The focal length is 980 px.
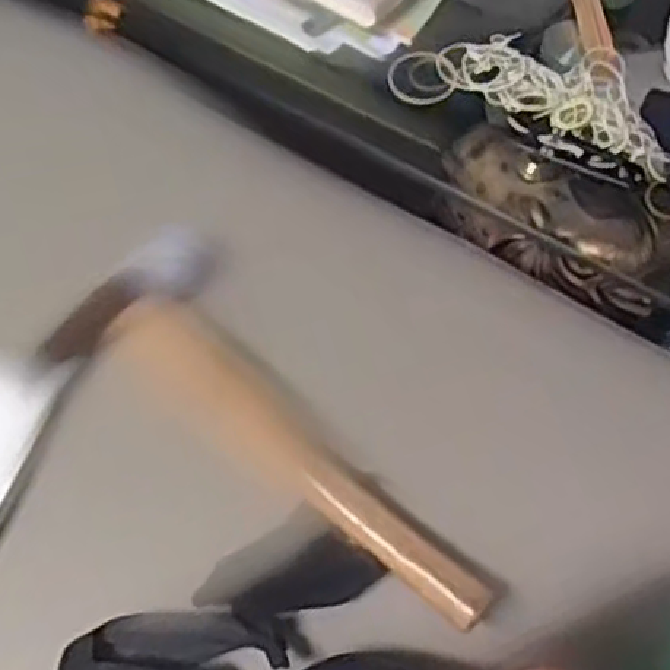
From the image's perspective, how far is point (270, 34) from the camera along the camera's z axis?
2.238 feet

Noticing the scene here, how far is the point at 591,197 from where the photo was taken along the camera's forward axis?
2.472ft

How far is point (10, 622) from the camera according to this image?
523 millimetres

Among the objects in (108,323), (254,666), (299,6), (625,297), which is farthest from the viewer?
(625,297)

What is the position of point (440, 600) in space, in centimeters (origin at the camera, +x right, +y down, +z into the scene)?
(5.5, 13.8, 51.7)

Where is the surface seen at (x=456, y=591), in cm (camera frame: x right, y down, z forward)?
(6.4, 13.4, 51.9)

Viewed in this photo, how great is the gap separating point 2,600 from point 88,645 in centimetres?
5.5

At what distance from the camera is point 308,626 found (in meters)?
0.53

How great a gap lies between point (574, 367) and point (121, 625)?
31.4 cm

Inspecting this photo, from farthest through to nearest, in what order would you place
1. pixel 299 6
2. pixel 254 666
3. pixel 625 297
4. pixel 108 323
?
pixel 625 297 > pixel 299 6 > pixel 108 323 > pixel 254 666

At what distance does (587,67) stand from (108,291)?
0.36 meters

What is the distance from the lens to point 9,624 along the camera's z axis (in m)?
0.52

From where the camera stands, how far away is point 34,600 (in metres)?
0.53

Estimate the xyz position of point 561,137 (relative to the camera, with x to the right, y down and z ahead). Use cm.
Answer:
(15.1, -13.2, 64.3)

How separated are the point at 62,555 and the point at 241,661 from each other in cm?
11.2

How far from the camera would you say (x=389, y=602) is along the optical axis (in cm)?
54.4

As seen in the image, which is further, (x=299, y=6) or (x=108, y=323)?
(x=299, y=6)

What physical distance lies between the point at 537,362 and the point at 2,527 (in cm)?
33.5

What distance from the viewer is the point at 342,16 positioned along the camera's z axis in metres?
0.68

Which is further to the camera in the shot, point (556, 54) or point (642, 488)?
point (556, 54)

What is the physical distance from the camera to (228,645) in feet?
1.66

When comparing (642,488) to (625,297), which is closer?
(642,488)

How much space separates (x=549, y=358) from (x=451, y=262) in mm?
90
